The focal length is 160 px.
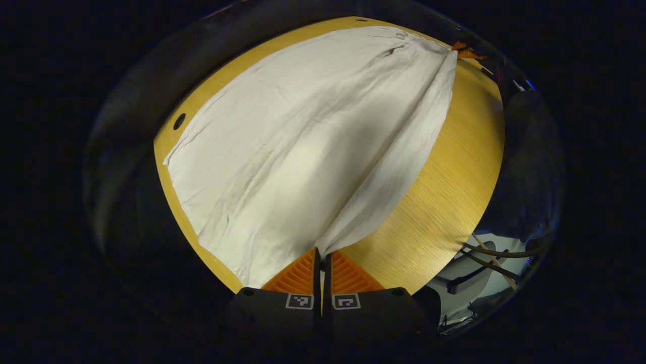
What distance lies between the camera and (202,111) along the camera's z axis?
0.225 m

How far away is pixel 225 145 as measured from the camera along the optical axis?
0.202 meters

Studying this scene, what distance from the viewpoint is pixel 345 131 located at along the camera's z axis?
165 mm

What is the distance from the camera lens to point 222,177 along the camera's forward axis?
199 mm

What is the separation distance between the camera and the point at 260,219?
187 mm

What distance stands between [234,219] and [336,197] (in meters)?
0.145

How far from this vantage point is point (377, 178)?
15.0cm

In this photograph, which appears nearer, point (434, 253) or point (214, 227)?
point (434, 253)

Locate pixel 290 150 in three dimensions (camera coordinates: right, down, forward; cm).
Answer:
(-3.7, -4.5, 17.9)

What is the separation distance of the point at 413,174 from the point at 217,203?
0.261 m

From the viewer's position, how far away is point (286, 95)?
0.611 feet

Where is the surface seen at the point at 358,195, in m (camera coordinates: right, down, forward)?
(0.035, 0.011, 0.152)

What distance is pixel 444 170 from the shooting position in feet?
0.476

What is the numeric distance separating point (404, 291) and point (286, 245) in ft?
0.479

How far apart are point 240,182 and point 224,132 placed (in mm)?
101

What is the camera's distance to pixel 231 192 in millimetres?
196

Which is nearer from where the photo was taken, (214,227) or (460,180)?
(460,180)

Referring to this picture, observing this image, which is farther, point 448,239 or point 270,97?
point 270,97

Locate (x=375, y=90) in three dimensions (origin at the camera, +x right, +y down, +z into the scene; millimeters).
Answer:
(64, -130, 157)

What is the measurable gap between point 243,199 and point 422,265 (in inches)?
9.66

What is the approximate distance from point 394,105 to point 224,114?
25.5cm
